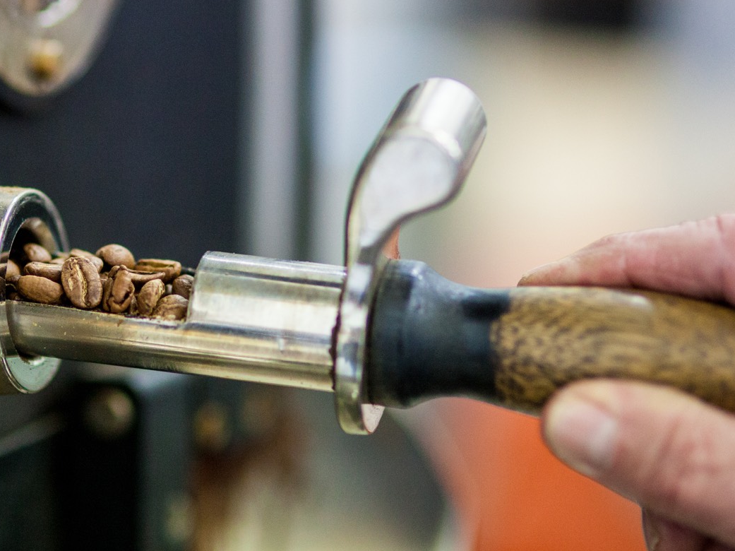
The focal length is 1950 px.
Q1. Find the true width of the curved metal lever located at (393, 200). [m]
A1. In reality, the curved metal lever located at (393, 200) is 0.018 meters wide.

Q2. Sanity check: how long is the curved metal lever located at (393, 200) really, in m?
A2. Judging from the image, the curved metal lever located at (393, 200) is about 0.078 meters long.

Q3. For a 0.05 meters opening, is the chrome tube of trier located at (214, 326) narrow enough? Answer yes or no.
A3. Yes

